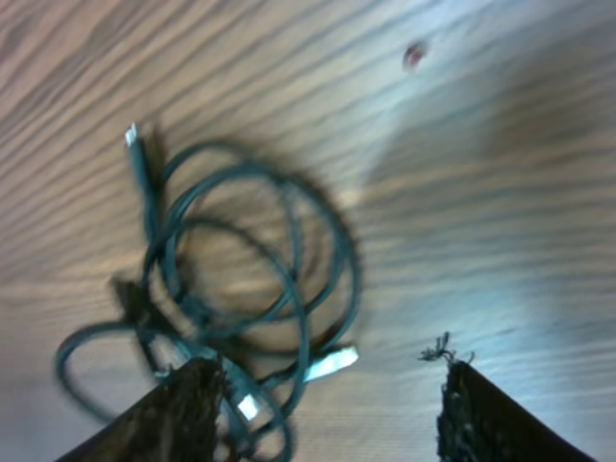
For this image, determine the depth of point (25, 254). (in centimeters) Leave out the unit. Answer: 27
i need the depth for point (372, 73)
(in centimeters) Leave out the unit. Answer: 15
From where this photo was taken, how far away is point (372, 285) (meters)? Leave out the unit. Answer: 0.18
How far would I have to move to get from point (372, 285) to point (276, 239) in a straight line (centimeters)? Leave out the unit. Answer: 5
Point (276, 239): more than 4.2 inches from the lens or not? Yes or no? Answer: yes
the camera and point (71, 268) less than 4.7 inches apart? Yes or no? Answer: no
